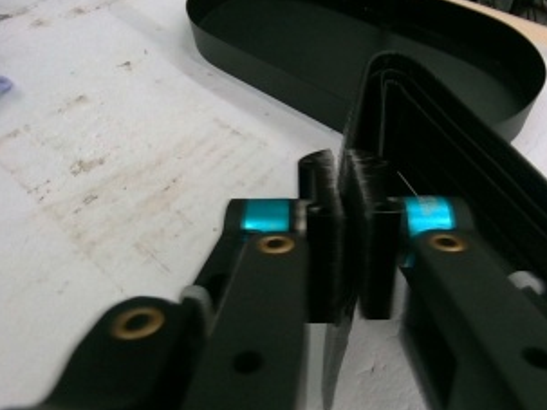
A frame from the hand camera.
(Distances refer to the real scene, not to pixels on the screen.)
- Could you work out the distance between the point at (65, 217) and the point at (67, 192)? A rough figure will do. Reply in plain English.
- ~20 mm
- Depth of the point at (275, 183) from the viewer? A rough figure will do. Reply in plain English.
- It's 243 mm away.
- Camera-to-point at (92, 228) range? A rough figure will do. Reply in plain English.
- That's 234 mm.
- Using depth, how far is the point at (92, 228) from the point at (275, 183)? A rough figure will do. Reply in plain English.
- Straight line: 108 mm.
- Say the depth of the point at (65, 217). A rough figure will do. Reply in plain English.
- It's roughly 241 mm from the lens.
